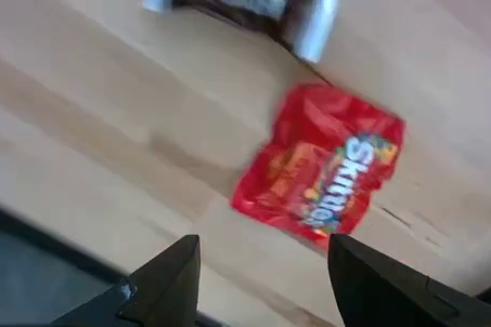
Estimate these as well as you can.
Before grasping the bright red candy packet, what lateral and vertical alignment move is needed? 0.031 metres to the right / 0.008 metres up
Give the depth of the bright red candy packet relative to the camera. about 0.177 metres
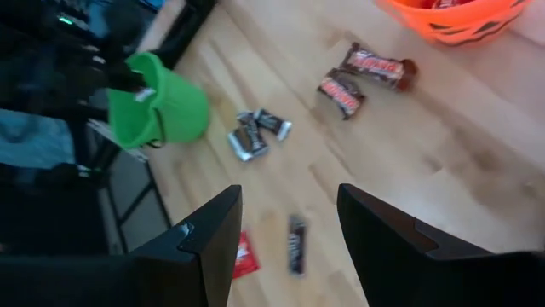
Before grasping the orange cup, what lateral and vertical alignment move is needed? 0.163 metres to the right / 0.077 metres up
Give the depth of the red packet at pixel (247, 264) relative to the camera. about 0.445 metres
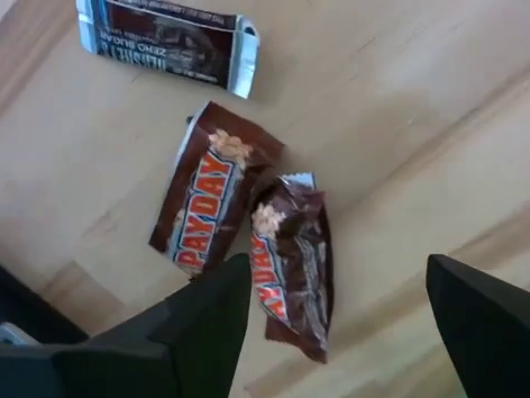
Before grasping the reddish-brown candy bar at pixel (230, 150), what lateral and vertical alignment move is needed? 0.043 metres to the left / 0.025 metres up
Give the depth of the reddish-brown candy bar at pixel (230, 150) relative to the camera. about 0.156 metres
